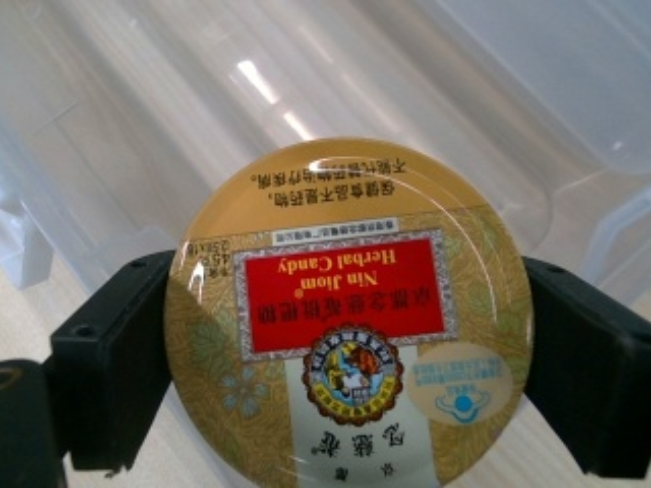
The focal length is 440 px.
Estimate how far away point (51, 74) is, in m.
0.243
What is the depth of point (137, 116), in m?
0.238
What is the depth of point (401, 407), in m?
0.075
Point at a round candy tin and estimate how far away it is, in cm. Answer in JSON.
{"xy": [350, 299], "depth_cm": 7.7}
